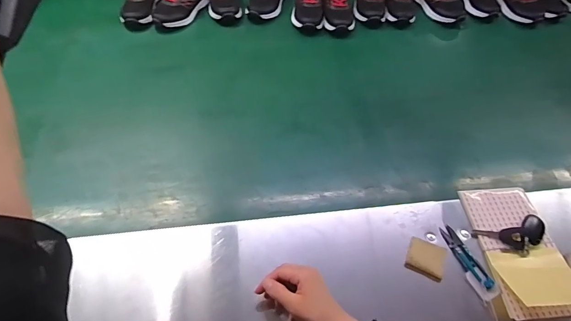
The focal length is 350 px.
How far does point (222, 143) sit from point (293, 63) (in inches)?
10.52

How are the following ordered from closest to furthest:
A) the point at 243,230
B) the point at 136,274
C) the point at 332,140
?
the point at 136,274 → the point at 243,230 → the point at 332,140

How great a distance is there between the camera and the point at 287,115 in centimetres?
74.8

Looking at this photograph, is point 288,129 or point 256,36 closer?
point 288,129

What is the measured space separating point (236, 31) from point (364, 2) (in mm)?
358

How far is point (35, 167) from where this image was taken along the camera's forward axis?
0.599 metres

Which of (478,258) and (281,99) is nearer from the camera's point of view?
(478,258)

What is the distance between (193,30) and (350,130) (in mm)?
481

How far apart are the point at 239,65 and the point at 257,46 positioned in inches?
3.11

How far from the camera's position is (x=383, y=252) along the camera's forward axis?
56.0 cm

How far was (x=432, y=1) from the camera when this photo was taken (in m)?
0.959

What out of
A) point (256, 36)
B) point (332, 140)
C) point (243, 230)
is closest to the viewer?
point (243, 230)

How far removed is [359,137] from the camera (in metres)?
0.734

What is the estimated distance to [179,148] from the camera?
69.6 cm

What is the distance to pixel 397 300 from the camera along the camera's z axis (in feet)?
1.765

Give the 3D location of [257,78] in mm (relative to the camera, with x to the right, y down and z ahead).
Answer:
(-63, -187, 788)

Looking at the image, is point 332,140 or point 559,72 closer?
point 332,140

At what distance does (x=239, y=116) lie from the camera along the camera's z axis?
741 mm

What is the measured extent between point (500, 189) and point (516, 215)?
0.055 meters

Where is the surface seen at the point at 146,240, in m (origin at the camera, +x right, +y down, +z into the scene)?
(-0.221, 0.128, 0.565)

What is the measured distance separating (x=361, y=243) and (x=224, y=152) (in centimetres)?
32.0

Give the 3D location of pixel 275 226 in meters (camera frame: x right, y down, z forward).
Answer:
(-0.017, 0.109, 0.584)

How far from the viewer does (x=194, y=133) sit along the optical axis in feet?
2.347
